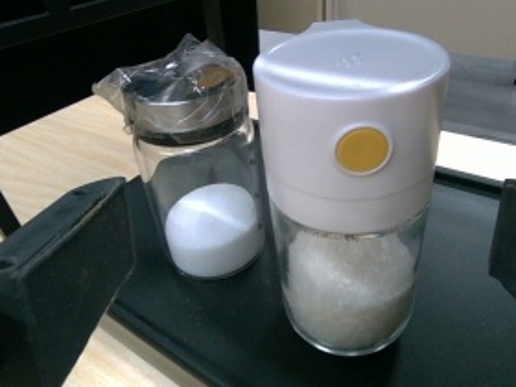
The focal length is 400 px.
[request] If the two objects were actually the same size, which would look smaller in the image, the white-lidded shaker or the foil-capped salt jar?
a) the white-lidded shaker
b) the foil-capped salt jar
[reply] b) the foil-capped salt jar
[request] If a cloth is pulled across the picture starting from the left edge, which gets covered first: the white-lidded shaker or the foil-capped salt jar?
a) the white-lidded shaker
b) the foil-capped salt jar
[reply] b) the foil-capped salt jar
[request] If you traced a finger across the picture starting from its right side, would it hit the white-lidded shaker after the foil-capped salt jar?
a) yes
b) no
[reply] b) no
